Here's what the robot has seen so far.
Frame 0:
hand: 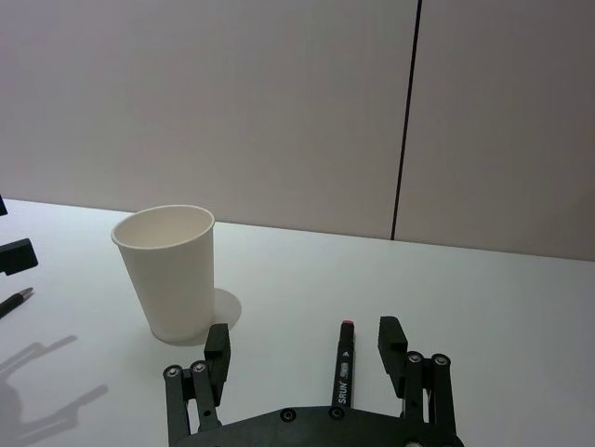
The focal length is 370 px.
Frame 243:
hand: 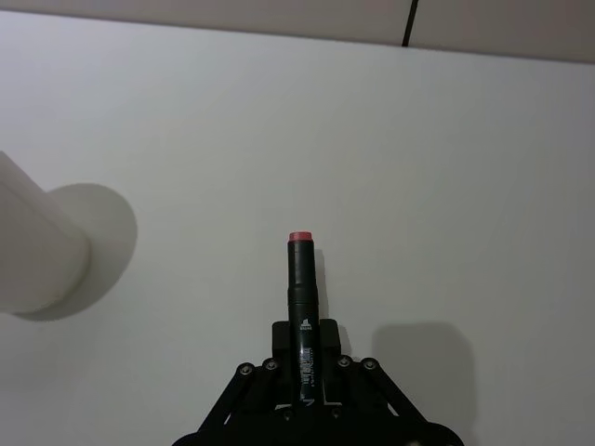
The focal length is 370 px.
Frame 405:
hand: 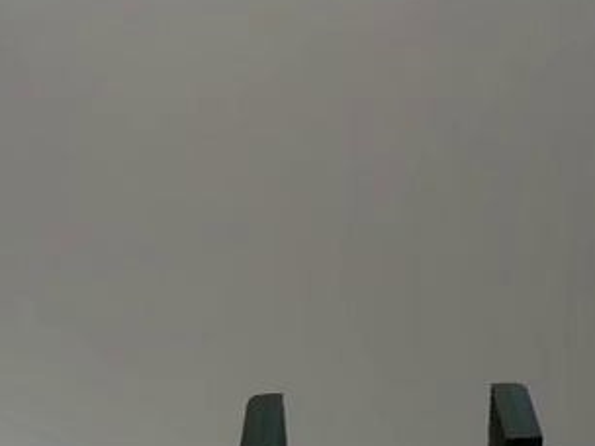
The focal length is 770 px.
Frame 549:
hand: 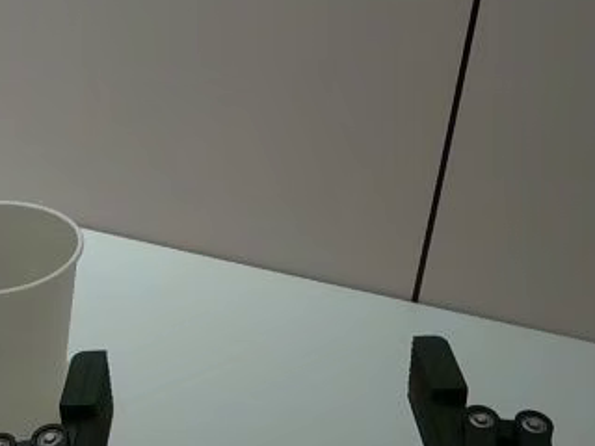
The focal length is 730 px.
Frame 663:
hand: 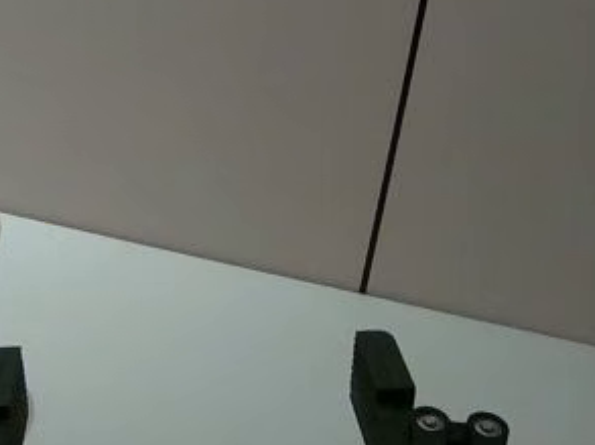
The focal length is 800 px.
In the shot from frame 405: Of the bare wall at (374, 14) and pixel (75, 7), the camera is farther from pixel (75, 7).
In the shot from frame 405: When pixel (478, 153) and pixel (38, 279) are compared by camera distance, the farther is pixel (38, 279).
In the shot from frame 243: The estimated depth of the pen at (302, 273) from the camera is 6.2in.
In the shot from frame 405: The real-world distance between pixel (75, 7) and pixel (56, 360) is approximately 9.1in.
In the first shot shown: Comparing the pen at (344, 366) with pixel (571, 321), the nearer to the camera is the pen at (344, 366).
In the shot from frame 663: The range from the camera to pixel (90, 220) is 21.9in.
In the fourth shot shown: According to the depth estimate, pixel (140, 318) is 19.0in from the camera.
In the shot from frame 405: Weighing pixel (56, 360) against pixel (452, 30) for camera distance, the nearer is pixel (452, 30).
